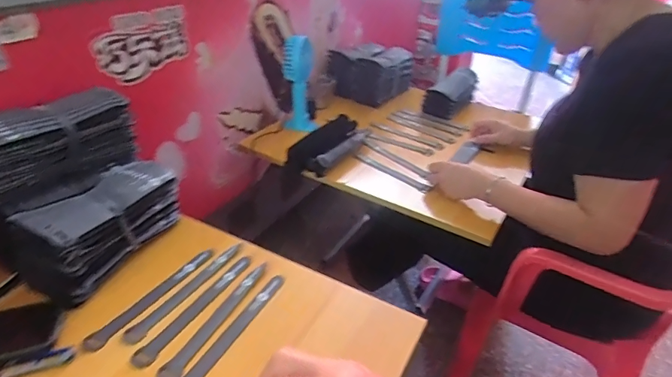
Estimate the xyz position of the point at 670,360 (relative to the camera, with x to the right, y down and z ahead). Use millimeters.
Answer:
(891, 457, 1133)

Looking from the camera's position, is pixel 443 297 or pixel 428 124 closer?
pixel 428 124

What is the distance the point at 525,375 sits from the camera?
1.089 m

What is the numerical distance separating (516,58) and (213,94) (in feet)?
3.429

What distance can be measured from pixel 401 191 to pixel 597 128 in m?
0.378

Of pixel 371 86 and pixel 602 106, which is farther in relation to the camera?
pixel 371 86

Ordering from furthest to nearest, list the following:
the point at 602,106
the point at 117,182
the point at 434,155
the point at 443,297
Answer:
the point at 443,297 > the point at 434,155 > the point at 602,106 > the point at 117,182

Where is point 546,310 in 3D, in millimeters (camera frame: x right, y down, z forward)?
(391, 228, 793)

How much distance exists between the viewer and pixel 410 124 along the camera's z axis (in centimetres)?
111.9

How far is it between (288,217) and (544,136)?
93.9cm

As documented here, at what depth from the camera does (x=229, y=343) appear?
510 mm

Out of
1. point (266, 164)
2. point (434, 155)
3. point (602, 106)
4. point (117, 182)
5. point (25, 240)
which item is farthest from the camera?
point (266, 164)

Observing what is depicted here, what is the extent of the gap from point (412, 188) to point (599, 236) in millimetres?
345

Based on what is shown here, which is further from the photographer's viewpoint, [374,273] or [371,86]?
[371,86]

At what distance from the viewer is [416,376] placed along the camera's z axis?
3.620 ft

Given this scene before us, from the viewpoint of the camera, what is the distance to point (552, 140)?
820 mm

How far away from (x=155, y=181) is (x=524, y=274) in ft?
2.081

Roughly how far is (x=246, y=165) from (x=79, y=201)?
0.511 metres

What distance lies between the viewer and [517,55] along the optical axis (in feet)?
4.605

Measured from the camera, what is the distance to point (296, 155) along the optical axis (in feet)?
3.596

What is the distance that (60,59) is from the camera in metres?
0.653

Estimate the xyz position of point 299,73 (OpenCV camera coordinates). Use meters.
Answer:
(-0.086, -0.269, 1.000)

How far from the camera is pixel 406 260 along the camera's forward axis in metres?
0.968
